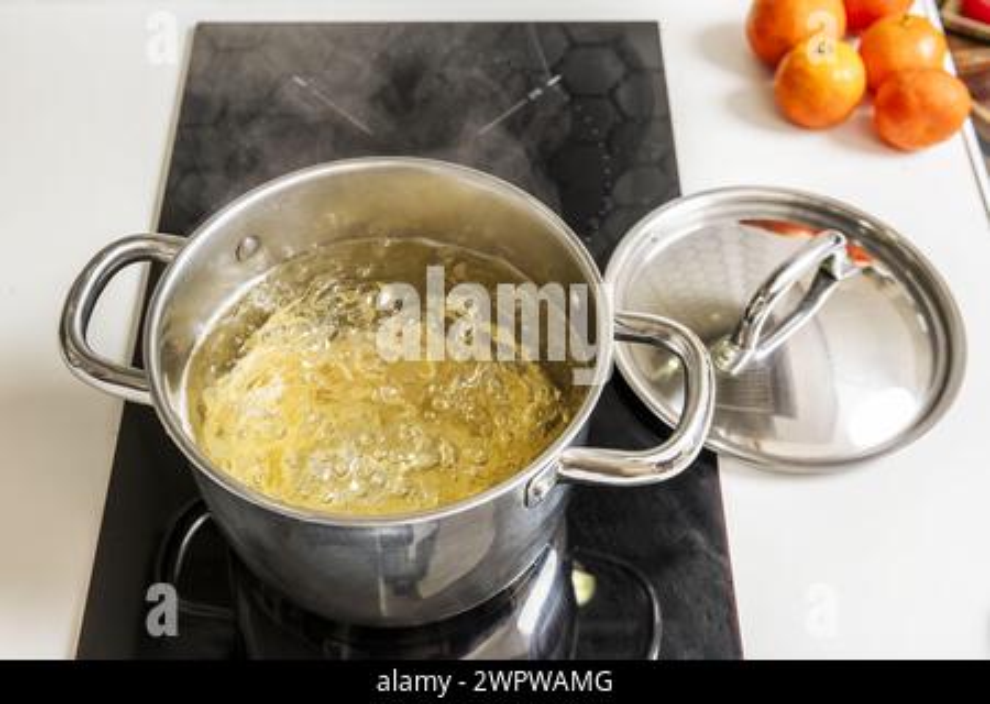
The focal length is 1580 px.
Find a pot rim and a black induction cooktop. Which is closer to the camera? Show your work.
Pot rim: pixel (399, 518), depth ≈ 66.4 cm
Black induction cooktop: pixel (513, 135), depth ≈ 97.5 cm
Compare the depths: 66.4 < 97.5
Closer to the camera: pot rim
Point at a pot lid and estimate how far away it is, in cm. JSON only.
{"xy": [790, 324], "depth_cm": 88.3}
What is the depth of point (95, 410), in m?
0.849
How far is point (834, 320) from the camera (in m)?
0.895
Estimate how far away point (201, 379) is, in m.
0.795
